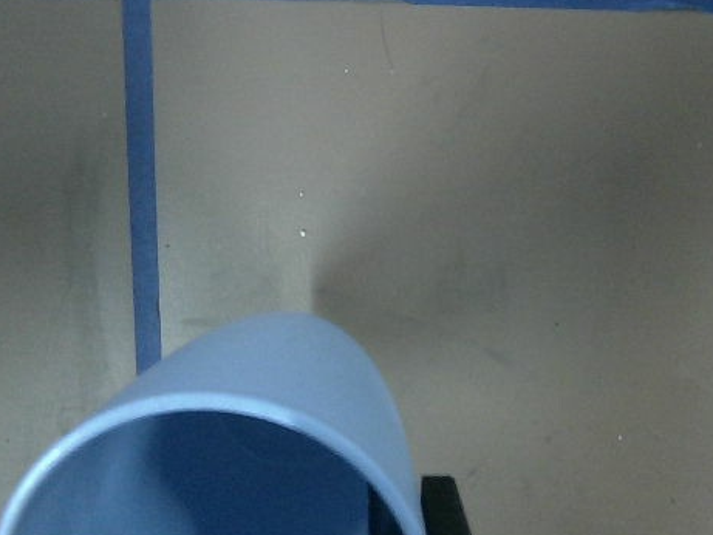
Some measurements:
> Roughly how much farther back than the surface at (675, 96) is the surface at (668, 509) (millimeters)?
The depth offset of the surface at (668, 509) relative to the surface at (675, 96) is 39mm.
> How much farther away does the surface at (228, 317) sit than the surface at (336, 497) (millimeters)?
The front-to-back separation from the surface at (336, 497) back to the surface at (228, 317) is 48mm.
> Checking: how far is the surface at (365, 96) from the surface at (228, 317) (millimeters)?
From the surface at (365, 96) to the surface at (228, 317) it is 94mm.
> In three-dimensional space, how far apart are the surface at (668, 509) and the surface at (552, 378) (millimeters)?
The estimated distance from the surface at (552, 378) to the surface at (668, 509) is 68mm.
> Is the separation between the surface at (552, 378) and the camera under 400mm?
Yep.
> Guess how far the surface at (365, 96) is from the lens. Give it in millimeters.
The range from the camera to the surface at (365, 96) is 237mm.
